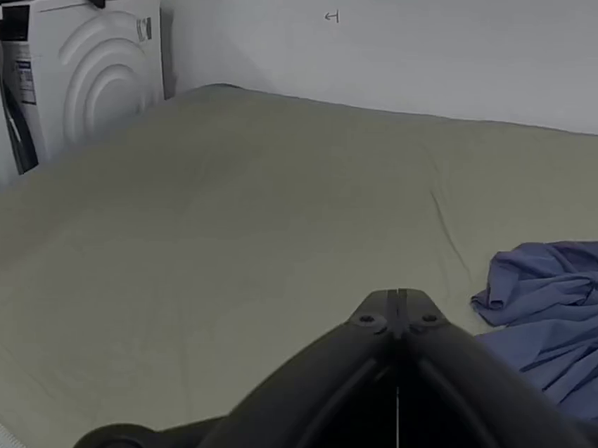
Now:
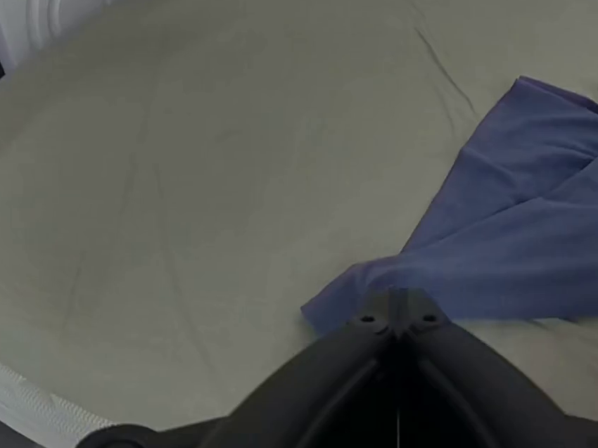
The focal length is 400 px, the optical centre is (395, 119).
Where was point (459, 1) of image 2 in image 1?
[474, 151]
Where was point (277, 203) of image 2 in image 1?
[287, 357]
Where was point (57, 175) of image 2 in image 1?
[86, 289]
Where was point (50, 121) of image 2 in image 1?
[81, 230]
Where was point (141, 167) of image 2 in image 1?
[166, 301]
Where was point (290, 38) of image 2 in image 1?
[311, 185]
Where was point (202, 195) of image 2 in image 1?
[221, 339]
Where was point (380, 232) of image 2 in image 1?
hidden
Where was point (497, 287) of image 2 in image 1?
hidden
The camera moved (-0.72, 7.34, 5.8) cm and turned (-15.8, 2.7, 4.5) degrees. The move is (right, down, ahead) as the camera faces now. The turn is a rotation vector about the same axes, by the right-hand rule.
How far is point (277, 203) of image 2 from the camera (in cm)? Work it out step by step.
In image 1: (287, 357)
Lens distortion: too large to triangulate
Depth ≈ 35.4 cm
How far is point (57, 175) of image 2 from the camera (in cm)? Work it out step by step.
In image 1: (86, 289)
Lens distortion: too large to triangulate
Depth ≈ 34.9 cm
